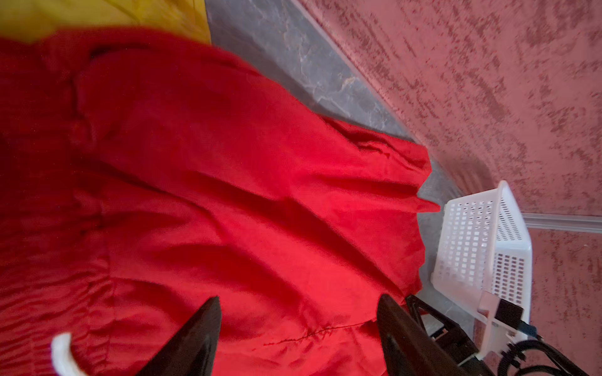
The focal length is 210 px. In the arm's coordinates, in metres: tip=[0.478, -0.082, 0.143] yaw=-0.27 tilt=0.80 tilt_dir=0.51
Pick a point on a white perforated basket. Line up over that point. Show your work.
White perforated basket: pixel (483, 253)
Spot straight below the gripper: (216, 252)
Offset right in the picture ≈ 0.445 m
Offset up in the picture ≈ -0.046 m
Picture right, in the arm's axes = (cos(yaw), sin(yaw)) = (cos(-0.27), sin(-0.27)) = (0.964, -0.267)
Picture up, in the arm's axes = (-sin(yaw), cos(yaw)) = (0.267, 0.964)
Move = offset right * picture right + offset up * picture up = 0.445 * (0.964, -0.267) + (-0.046) * (0.267, 0.964) = (0.417, -0.163) m
Goal = tip + move = (0.478, -0.082) + (0.417, -0.163) = (0.895, -0.245) m
Distance to move = sqrt(0.417^2 + (-0.163)^2) = 0.448 m
Already lined up (within 0.02 m)? 0.448 >= 0.02, so no
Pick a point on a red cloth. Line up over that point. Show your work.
Red cloth: pixel (182, 190)
Spot straight below the gripper: (216, 252)
Offset right in the picture ≈ -0.029 m
Offset up in the picture ≈ 0.054 m
Picture right, in the arm's axes = (cos(yaw), sin(yaw)) = (cos(-0.27), sin(-0.27)) = (0.964, -0.267)
Picture up, in the arm's axes = (-sin(yaw), cos(yaw)) = (0.267, 0.964)
Move = offset right * picture right + offset up * picture up = -0.029 * (0.964, -0.267) + 0.054 * (0.267, 0.964) = (-0.014, 0.060) m
Goal = tip + move = (0.478, -0.082) + (-0.014, 0.060) = (0.464, -0.022) m
Distance to move = sqrt((-0.014)^2 + 0.060^2) = 0.062 m
Already lined up (within 0.02 m)? 0.062 >= 0.02, so no
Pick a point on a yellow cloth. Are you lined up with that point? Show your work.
Yellow cloth: pixel (101, 12)
Spot straight below the gripper: (216, 252)
Offset right in the picture ≈ -0.085 m
Offset up in the picture ≈ 0.174 m
Picture right, in the arm's axes = (cos(yaw), sin(yaw)) = (cos(-0.27), sin(-0.27)) = (0.964, -0.267)
Picture up, in the arm's axes = (-sin(yaw), cos(yaw)) = (0.267, 0.964)
Move = offset right * picture right + offset up * picture up = -0.085 * (0.964, -0.267) + 0.174 * (0.267, 0.964) = (-0.035, 0.190) m
Goal = tip + move = (0.478, -0.082) + (-0.035, 0.190) = (0.443, 0.108) m
Distance to move = sqrt((-0.035)^2 + 0.190^2) = 0.193 m
Lined up (within 0.02 m)? 0.193 >= 0.02, so no
